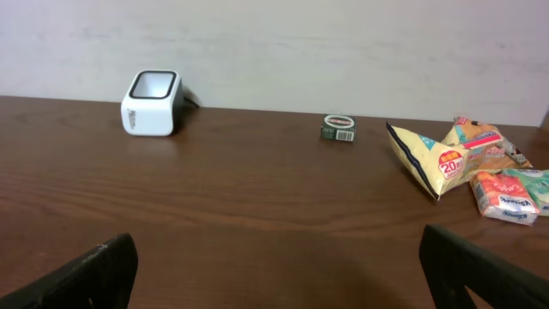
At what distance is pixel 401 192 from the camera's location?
1.284ft

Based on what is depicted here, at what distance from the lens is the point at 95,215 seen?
330 millimetres

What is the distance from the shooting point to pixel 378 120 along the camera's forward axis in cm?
60.0

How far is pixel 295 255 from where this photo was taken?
29.3cm

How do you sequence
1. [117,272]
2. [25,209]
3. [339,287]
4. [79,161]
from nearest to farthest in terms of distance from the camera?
[117,272] → [339,287] → [25,209] → [79,161]

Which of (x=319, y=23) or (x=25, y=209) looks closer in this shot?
(x=25, y=209)

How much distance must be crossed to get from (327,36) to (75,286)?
0.56 m

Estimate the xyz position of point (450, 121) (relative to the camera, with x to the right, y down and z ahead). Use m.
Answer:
(0.402, -0.072, 0.621)

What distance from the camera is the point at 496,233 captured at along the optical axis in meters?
0.33

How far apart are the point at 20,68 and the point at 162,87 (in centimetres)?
37.1

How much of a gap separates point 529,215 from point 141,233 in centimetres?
46.7

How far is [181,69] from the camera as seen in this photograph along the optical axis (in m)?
0.59

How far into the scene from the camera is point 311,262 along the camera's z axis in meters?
0.29

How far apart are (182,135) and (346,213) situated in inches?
12.71

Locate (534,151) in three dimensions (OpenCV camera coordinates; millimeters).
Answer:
(491, -3, 515)

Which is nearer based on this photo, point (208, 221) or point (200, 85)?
point (208, 221)

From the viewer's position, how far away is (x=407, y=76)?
0.58 metres

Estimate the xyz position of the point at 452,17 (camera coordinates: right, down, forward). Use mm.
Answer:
(341, -256, 521)

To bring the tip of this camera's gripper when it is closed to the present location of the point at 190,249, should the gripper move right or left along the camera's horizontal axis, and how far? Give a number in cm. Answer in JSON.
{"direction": "left", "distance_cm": 8.6}

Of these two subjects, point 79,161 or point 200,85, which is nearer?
point 79,161

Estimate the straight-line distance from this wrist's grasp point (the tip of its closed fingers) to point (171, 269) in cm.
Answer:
22.0

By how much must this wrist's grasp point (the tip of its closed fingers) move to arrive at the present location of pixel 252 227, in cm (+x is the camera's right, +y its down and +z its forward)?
(-2.2, 5.1, 23.1)

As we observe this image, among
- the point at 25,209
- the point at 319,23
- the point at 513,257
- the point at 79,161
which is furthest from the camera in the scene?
the point at 319,23

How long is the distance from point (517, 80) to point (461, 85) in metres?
0.11

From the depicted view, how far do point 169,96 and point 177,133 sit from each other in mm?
68

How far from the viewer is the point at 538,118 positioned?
1.997 ft

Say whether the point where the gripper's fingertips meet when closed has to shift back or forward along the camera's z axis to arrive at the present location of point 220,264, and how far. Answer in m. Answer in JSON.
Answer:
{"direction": "forward", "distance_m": 0.185}
